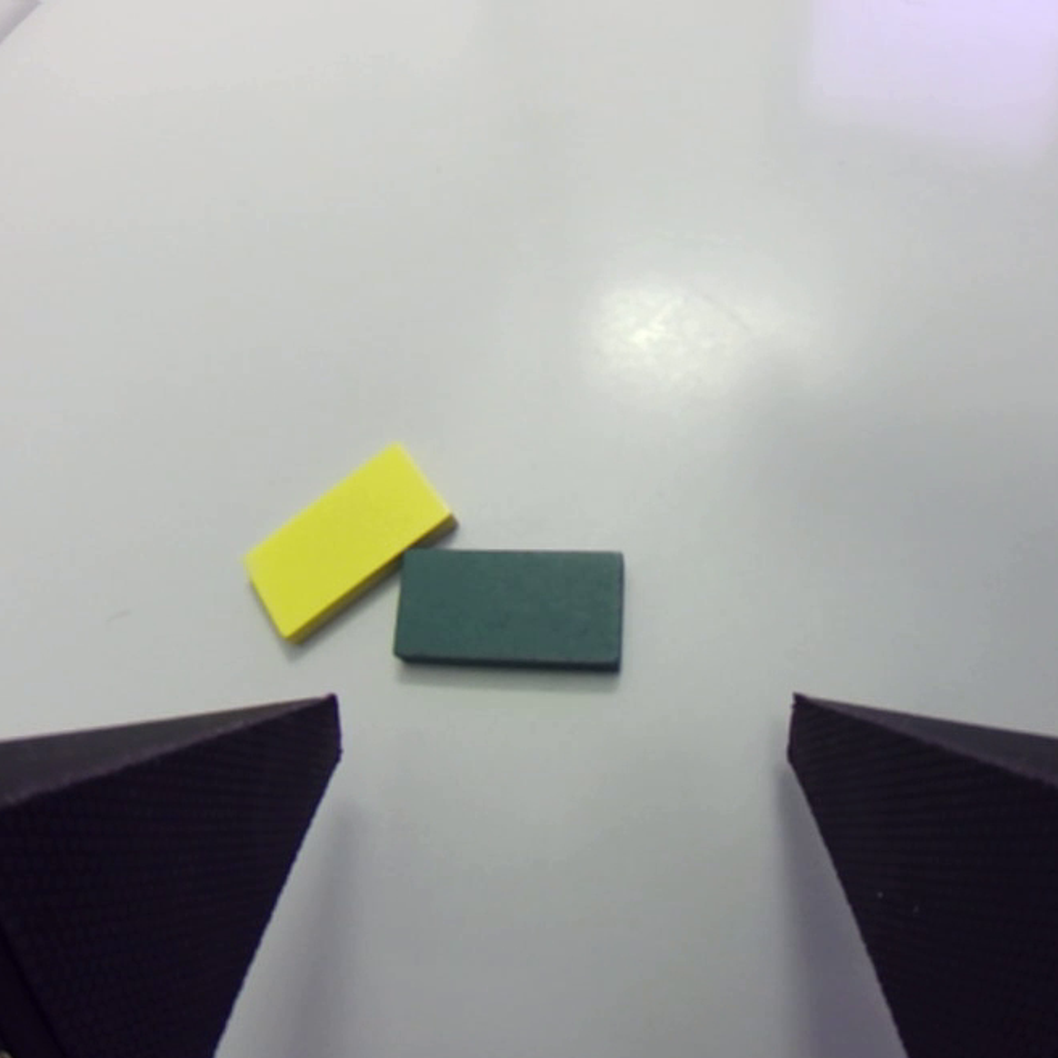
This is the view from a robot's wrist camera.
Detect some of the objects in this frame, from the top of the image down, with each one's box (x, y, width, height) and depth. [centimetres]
- yellow block: [245, 444, 209, 197]; 14.0 cm
- dark green block: [395, 549, 228, 121]; 13.2 cm

